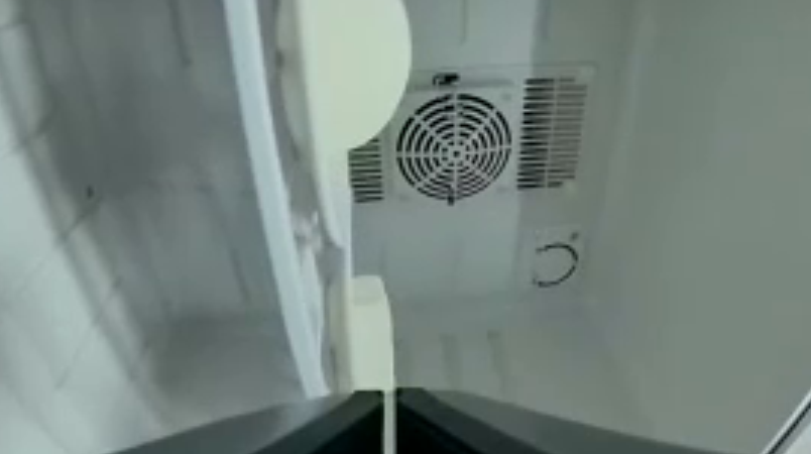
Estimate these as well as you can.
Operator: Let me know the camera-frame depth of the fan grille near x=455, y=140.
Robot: 31cm.
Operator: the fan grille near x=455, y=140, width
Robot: 8cm.
